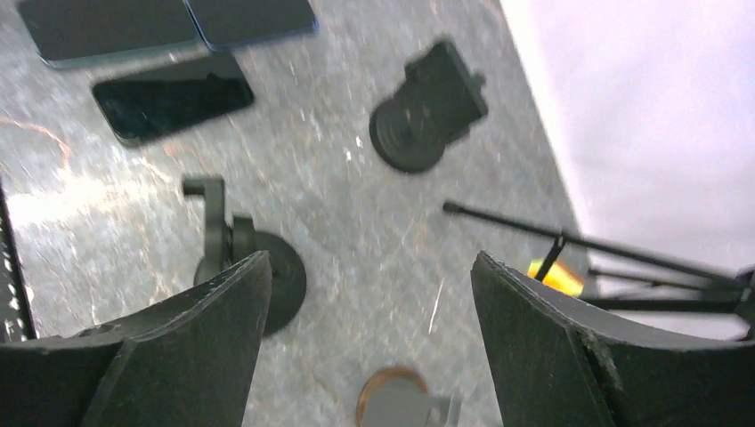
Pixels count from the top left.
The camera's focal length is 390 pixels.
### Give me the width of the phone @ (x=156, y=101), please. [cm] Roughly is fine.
7cm

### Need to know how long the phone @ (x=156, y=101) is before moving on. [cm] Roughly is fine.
14cm

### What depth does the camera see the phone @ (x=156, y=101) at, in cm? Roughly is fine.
39cm

